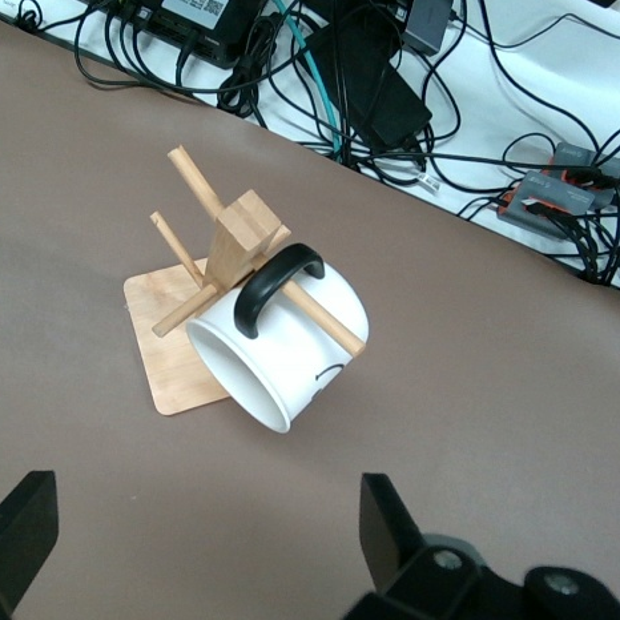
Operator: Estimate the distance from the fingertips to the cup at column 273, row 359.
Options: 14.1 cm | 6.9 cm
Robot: 14.1 cm
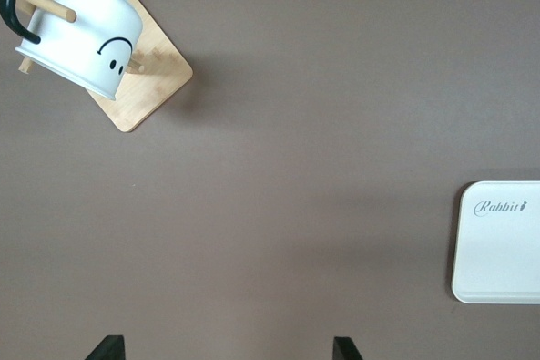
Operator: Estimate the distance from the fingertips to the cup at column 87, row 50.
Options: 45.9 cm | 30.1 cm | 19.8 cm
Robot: 30.1 cm
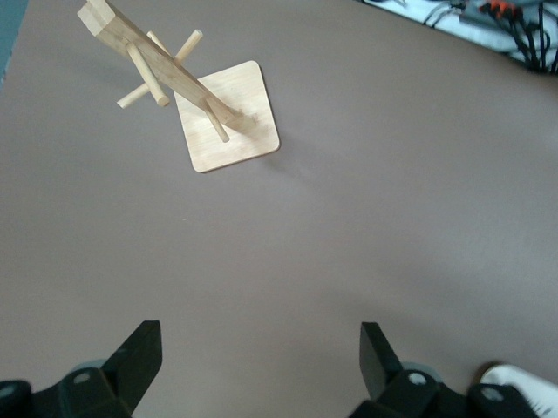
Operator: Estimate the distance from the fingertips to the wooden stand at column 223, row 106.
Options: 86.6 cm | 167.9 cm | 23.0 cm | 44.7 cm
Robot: 44.7 cm
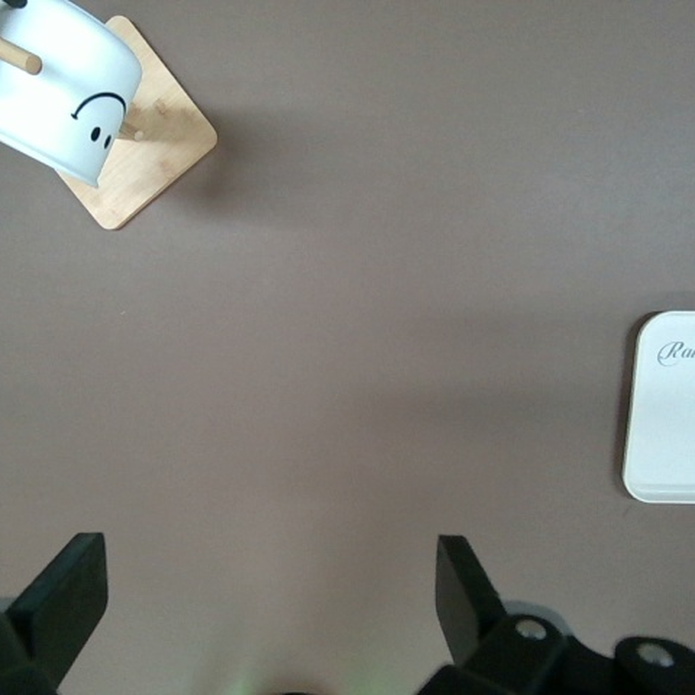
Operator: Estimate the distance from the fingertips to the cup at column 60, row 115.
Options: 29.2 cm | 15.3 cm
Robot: 29.2 cm
